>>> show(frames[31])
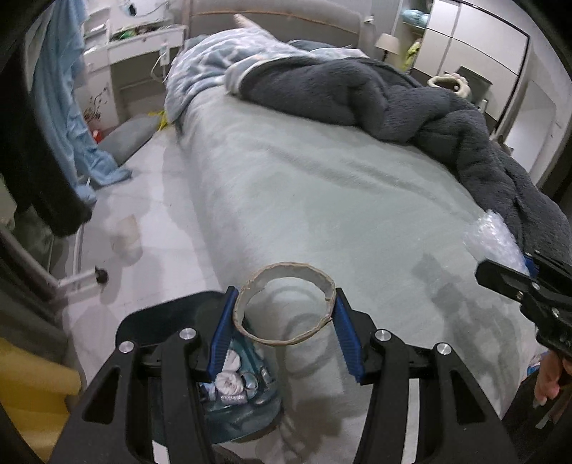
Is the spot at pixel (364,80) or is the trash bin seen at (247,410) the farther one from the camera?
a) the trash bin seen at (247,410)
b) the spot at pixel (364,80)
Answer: a) the trash bin seen at (247,410)
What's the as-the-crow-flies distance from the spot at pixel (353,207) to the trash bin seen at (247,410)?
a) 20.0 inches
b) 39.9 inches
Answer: a) 20.0 inches
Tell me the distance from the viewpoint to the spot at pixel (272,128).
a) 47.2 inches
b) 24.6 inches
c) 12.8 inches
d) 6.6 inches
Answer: c) 12.8 inches
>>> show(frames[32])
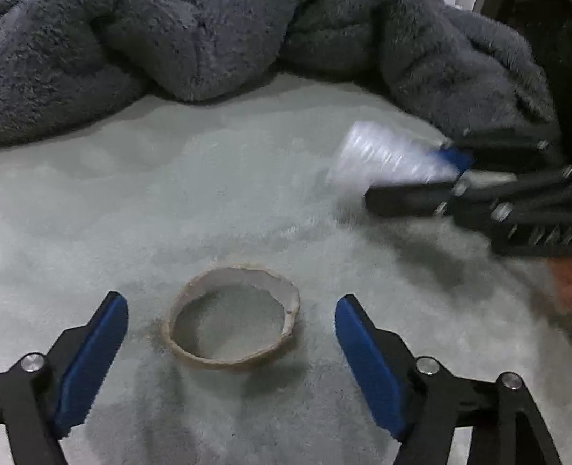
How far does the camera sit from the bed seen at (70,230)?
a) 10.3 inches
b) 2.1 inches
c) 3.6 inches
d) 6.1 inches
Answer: d) 6.1 inches
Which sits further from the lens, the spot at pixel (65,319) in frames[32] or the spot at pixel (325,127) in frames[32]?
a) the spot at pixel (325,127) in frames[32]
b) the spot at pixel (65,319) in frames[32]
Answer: a) the spot at pixel (325,127) in frames[32]
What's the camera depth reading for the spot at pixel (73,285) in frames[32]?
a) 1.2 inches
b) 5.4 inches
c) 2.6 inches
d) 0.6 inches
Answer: b) 5.4 inches
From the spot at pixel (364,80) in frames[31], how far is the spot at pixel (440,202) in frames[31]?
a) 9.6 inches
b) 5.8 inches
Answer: a) 9.6 inches
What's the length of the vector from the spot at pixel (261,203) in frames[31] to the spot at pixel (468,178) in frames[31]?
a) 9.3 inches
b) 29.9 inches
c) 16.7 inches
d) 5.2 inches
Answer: c) 16.7 inches
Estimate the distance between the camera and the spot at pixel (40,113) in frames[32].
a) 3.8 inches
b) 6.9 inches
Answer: b) 6.9 inches
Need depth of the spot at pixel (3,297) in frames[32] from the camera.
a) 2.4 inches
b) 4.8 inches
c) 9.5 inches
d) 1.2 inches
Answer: b) 4.8 inches
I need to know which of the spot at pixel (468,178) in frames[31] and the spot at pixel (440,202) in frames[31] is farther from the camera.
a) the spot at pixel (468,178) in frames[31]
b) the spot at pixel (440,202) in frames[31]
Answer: a) the spot at pixel (468,178) in frames[31]
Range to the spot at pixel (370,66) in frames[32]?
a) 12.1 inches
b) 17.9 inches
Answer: a) 12.1 inches
